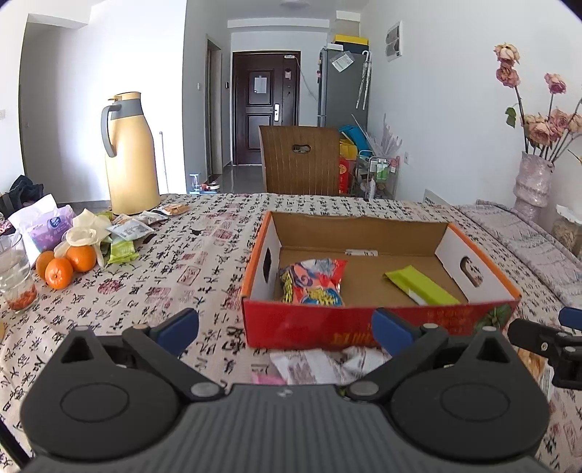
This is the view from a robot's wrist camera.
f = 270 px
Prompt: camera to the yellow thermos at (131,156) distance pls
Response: Maybe 0.549 m.

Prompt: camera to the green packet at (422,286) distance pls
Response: Maybe 0.334 m.

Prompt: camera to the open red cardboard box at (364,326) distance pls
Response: Maybe 0.242 m.

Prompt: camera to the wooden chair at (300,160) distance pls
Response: Maybe 1.219 m.

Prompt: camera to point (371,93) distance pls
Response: Maybe 2.539 m.

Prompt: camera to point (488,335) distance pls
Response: Maybe 0.072 m.

